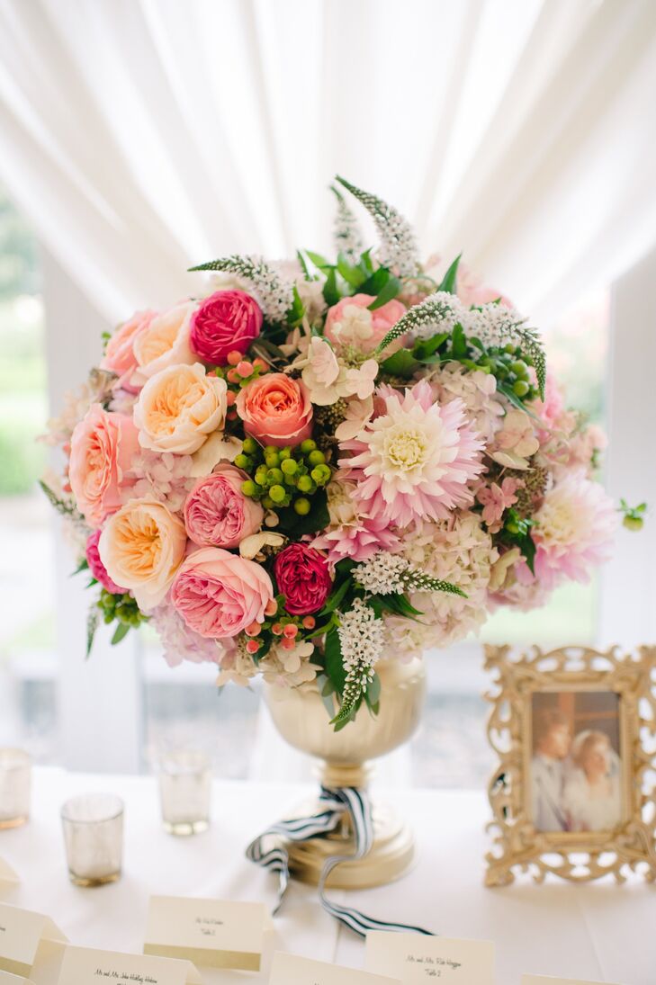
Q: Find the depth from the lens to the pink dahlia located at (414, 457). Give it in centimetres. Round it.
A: The depth is 85 cm.
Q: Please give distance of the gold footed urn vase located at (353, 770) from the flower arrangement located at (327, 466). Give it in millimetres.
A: Straight line: 292 mm.
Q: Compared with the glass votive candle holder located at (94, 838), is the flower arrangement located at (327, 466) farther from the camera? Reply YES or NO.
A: NO
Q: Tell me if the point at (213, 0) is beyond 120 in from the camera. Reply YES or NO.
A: NO
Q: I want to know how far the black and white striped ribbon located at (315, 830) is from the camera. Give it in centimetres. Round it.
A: 102 cm.
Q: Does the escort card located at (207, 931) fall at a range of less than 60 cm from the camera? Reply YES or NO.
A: NO
